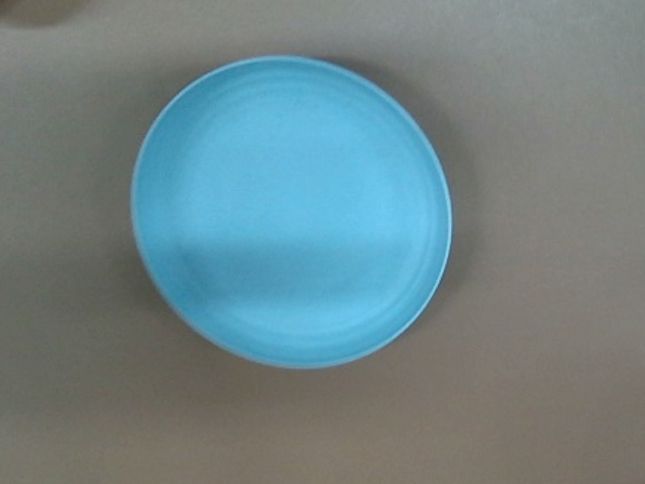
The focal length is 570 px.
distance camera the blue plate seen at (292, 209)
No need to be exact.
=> The camera sees the blue plate seen at (292, 209) at a depth of 38 cm.
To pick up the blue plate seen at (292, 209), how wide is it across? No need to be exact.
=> The breadth of the blue plate seen at (292, 209) is about 20 cm.
